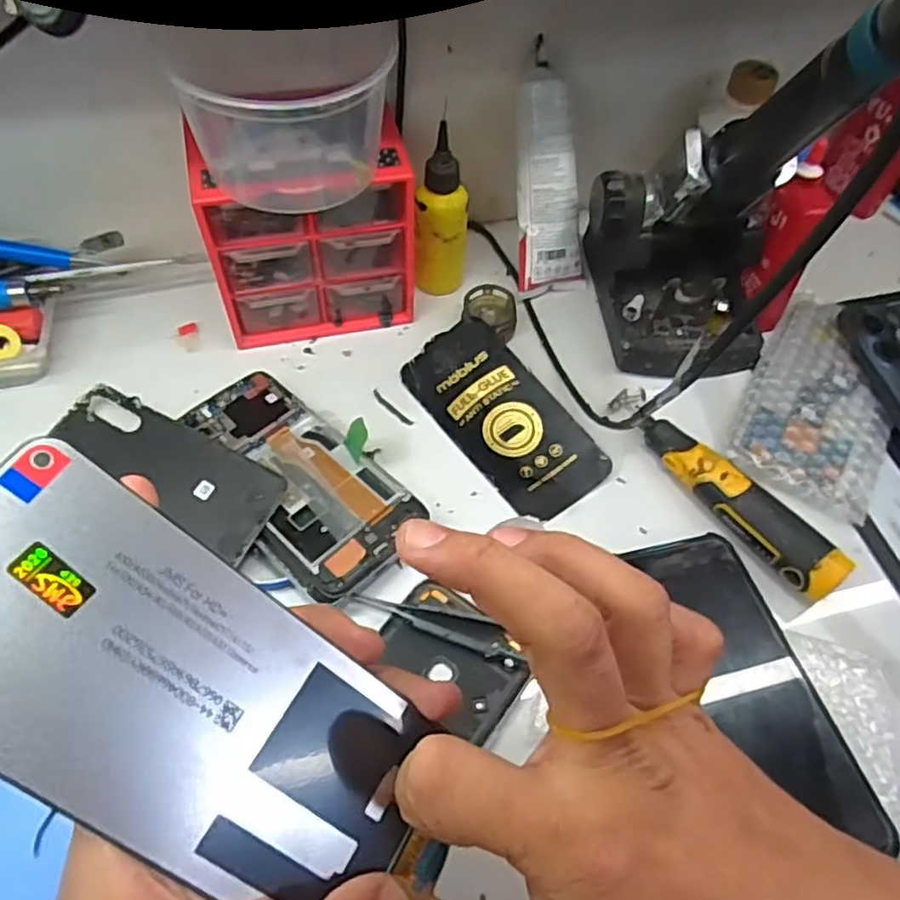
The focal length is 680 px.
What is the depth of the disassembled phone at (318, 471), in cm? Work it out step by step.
Edge pixels: (200, 403), (385, 568)
Physical size parallel to the image plane ≈ 14.3 cm
Size in pixels = √((385 − 200)² + (568 − 403)²) = 248 px
Depth = focal length × physical size / size in pixels = 680 × 14.3 / 248 = 39.2 cm
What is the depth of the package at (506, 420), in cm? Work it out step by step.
Edge pixels: (432, 338), (578, 501)
Physical size parallel to the image plane ≈ 14.0 cm
Size in pixels = √((578 − 432)² + (501 − 338)²) = 219 px
Depth = focal length × physical size / size in pixels = 680 × 14.0 / 219 = 43.5 cm
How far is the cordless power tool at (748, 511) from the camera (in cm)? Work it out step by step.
Edge pixels: (651, 418), (837, 588)
Physical size parallel to the image plane ≈ 14.8 cm
Size in pixels = √((837 − 651)² + (588 − 418)²) = 252 px
Depth = focal length × physical size / size in pixels = 680 × 14.8 / 252 = 39.9 cm
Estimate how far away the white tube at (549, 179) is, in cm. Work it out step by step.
Edge pixels: (542, 33), (549, 288)
Physical size parallel to the image plane ≈ 17.7 cm
Size in pixels = √((549 − 542)² + (288 − 33)²) = 255 px
Depth = focal length × physical size / size in pixels = 680 × 17.7 / 255 = 47.2 cm
